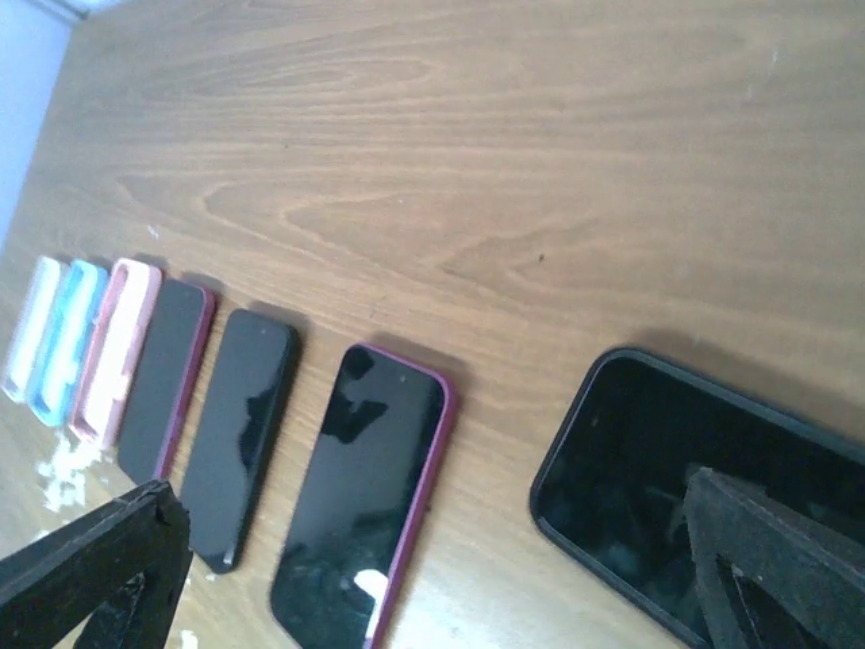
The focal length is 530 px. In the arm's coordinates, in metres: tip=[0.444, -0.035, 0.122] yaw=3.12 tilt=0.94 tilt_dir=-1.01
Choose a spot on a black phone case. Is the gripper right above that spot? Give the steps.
Black phone case: pixel (794, 425)
Going straight down, the gripper lands at: (622, 493)
Gap right in the picture ≈ 0.052 m
Gap up in the picture ≈ 0.019 m
Picture right, in the arm's axes = (cos(yaw), sin(yaw)) = (cos(3.12), sin(3.12)) = (-1.000, 0.022)
Picture up, in the arm's axes = (-sin(yaw), cos(yaw)) = (-0.022, -1.000)
Move = gap right × picture right + gap up × picture up = 0.052 × (-1.000, 0.022) + 0.019 × (-0.022, -1.000) = (-0.052, -0.018) m
Goal = tip + move = (0.444, -0.035) + (-0.052, -0.018) = (0.392, -0.053) m
Length of the move = √((-0.052)² + (-0.018)²) = 0.055 m
Lined up (within 0.02 m)? 0.055 ≥ 0.02, so no
